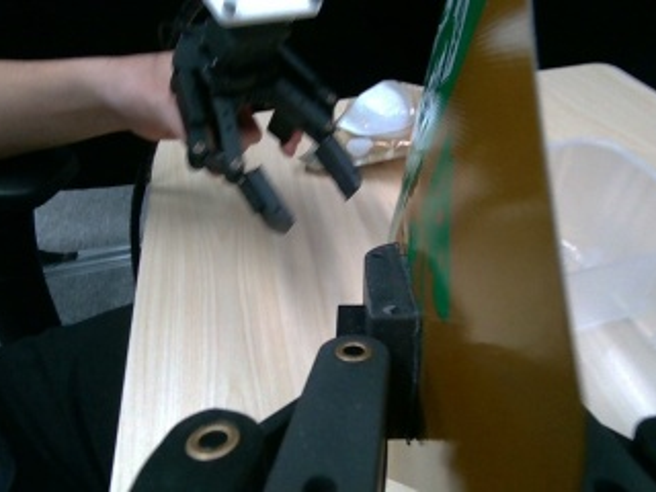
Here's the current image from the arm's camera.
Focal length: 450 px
depth of the point at [189, 275]
361 millimetres.
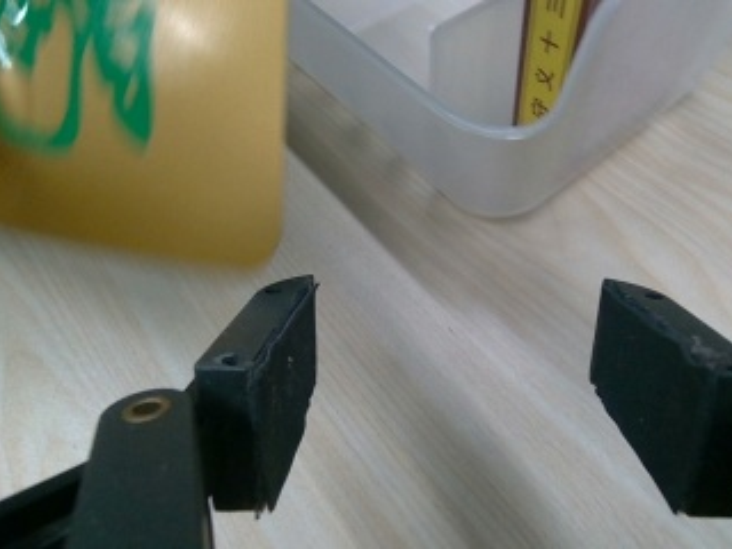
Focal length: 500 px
depth of the point at [680, 440]
69 millimetres.
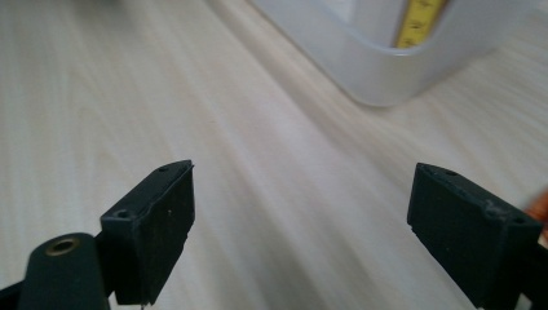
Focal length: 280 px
depth of the point at [243, 275]
130 millimetres.
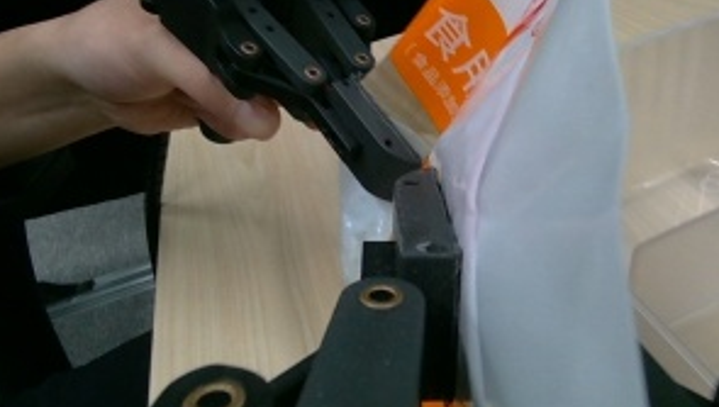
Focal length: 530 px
depth of the point at [191, 208]
380 millimetres.
